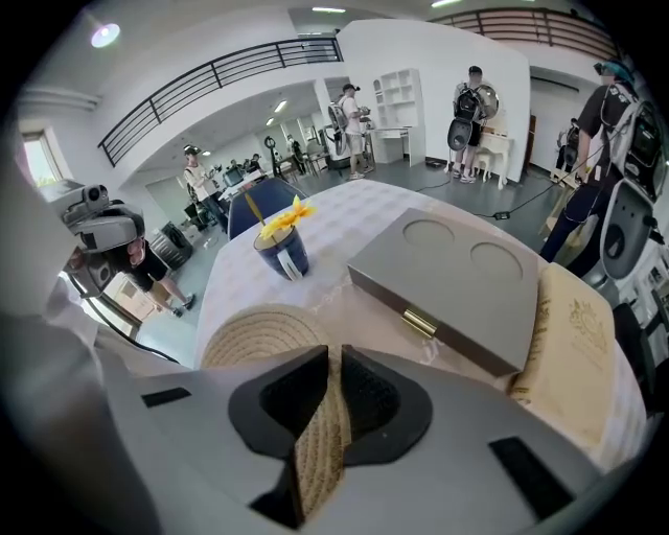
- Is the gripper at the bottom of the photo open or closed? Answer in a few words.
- Nearly closed, with a narrow gap
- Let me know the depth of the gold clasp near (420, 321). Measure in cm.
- The depth is 16.3 cm.
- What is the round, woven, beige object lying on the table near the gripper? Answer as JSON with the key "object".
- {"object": "placemat"}
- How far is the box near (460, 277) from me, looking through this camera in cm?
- Around 16.3 cm.
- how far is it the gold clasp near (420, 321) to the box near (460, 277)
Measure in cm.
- approx 7.3 cm
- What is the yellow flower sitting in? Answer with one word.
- Mug
